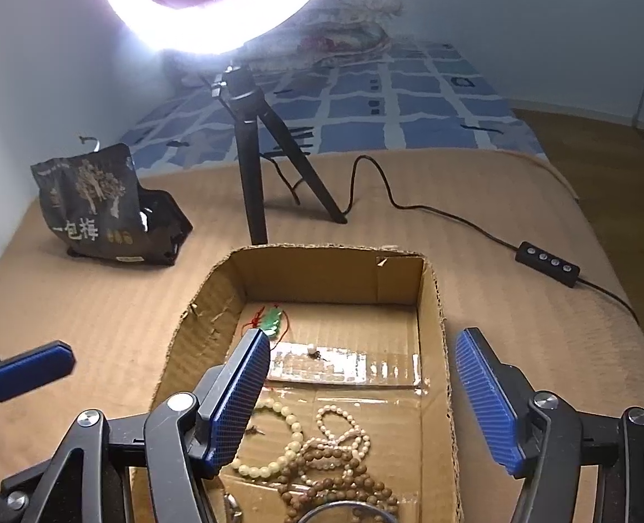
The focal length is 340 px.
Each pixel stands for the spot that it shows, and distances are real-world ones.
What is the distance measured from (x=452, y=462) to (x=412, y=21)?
4.993ft

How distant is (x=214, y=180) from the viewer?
489 millimetres

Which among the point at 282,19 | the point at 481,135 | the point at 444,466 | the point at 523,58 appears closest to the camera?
the point at 444,466

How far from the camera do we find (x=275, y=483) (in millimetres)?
196

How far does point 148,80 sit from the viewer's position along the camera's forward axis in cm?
87.6

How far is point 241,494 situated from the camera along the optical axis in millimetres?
190

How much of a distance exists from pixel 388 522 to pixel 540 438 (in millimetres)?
154

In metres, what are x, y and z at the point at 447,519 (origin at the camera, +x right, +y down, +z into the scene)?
(0.057, 0.131, 0.126)

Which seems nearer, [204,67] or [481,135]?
[481,135]

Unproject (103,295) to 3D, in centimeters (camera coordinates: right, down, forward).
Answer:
(-26.7, 4.3, 35.2)

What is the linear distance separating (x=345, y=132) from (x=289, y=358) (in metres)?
0.436

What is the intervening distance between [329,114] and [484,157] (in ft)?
1.088

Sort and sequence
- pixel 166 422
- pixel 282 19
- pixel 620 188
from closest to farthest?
1. pixel 166 422
2. pixel 282 19
3. pixel 620 188

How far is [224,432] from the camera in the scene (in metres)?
0.077

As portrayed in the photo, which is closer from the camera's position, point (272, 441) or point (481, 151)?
point (272, 441)

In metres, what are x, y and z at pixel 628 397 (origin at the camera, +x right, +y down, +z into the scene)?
(0.247, 0.120, 0.180)

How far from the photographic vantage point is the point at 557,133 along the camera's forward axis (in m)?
1.149

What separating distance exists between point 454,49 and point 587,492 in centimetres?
134.5

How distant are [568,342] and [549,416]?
0.231 meters

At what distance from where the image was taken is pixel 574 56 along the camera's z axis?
105.3 centimetres

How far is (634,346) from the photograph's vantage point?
20.8 centimetres

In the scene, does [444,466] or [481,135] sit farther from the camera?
[481,135]

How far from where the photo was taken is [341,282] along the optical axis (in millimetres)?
279
